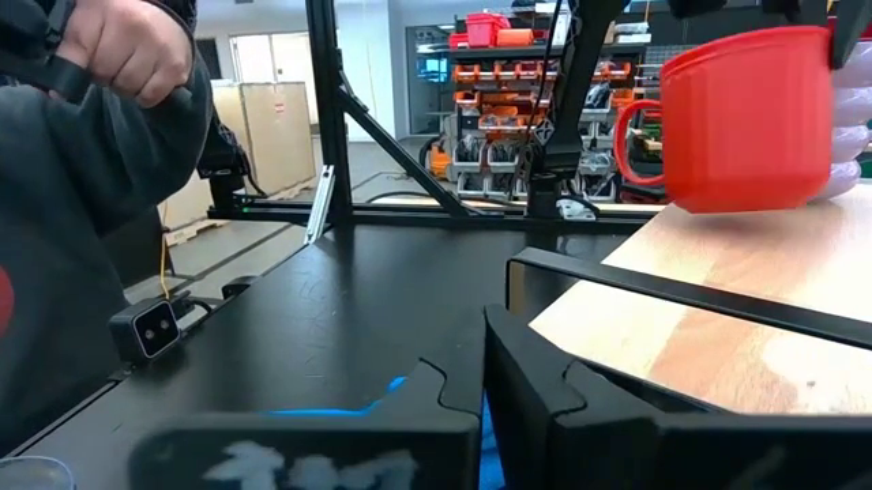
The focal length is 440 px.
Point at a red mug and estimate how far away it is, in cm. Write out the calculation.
Pixel: (745, 87)
Opposite edges: (720, 40), (727, 211)
Apparent size = sqrt((727 - 720)^2 + (211 - 40)^2) = 171 px
Actual size ≈ 9.3 cm
Depth = focal length * actual size / apparent size = 440 * 9.3 / 171 = 23.9 cm
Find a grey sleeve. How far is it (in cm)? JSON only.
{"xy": [128, 147], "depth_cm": 46.0}
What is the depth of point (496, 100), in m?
2.071
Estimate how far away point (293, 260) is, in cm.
62.5
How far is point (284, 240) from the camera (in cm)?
316.9
